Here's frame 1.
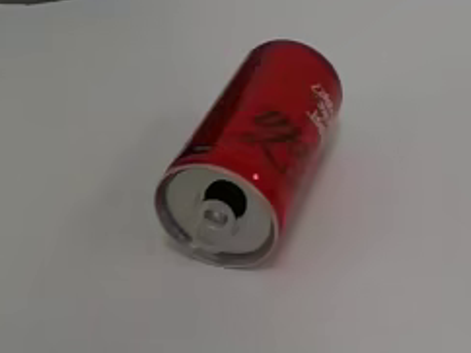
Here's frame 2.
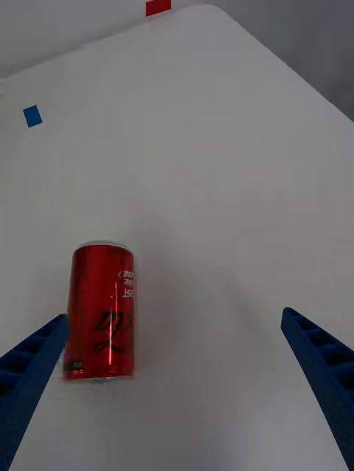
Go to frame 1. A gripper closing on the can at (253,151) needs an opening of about 2.0 inches.
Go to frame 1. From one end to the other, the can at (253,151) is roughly 4.4 inches.
